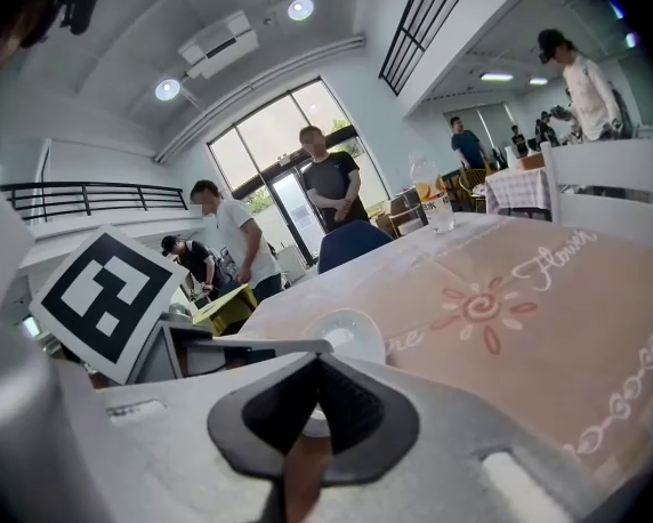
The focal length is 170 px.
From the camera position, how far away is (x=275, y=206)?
3852 millimetres

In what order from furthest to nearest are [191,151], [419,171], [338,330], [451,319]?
[191,151] > [419,171] > [338,330] > [451,319]

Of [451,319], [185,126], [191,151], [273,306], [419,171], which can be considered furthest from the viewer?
[191,151]

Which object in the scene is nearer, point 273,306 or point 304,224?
point 273,306

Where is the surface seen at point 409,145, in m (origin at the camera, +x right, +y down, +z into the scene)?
(1.918, -2.662, 3.363)

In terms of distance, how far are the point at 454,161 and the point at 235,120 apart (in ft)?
18.136

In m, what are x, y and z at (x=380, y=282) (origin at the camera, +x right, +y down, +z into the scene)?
(0.096, 0.037, 0.296)

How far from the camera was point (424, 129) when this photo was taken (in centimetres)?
322.7

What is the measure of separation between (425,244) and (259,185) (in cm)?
425.0

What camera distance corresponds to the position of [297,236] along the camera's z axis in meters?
3.982

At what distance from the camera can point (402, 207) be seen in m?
3.112

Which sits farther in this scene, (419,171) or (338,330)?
(419,171)

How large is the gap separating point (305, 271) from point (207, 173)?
354.6cm

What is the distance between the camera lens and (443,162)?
336.4 cm

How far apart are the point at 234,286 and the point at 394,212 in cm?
293.3

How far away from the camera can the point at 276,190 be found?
3.791m

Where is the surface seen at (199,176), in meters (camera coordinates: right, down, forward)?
(-3.248, -2.218, 3.560)

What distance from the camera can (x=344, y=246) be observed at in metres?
0.893

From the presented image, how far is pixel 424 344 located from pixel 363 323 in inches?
2.93

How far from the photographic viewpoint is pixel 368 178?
381.7 cm

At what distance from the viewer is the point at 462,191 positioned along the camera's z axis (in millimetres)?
2414

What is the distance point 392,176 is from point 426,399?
14.079ft

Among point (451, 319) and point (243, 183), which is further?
point (243, 183)
